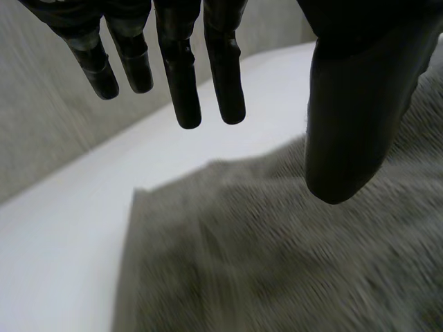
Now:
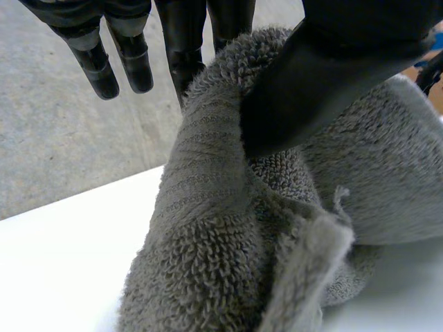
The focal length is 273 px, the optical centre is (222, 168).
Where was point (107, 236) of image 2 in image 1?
[60, 243]
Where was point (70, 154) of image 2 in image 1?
out of view
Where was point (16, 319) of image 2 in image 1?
out of view
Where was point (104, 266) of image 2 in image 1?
[66, 283]
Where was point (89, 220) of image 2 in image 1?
[31, 230]
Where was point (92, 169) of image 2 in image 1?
[16, 168]
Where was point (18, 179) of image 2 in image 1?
out of view
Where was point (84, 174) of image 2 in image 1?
[7, 176]
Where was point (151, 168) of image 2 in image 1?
[92, 149]
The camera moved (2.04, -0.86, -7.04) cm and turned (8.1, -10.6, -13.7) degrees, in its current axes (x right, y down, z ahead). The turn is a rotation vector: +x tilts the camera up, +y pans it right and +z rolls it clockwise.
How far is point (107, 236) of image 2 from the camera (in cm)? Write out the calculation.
Match in image 1: (60, 243)
Lens distortion: small
Corrected for the turn = (60, 243) rotated by (-8.1, 10.6, 13.7) degrees = (101, 244)
Shift in y = 244 - 236 = 8 px, too small to triangulate
Depth by eye ≈ 41.3 cm
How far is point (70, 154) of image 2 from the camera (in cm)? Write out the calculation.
Match in image 1: out of view, so can't triangulate
Depth by eye ≈ 63.7 cm
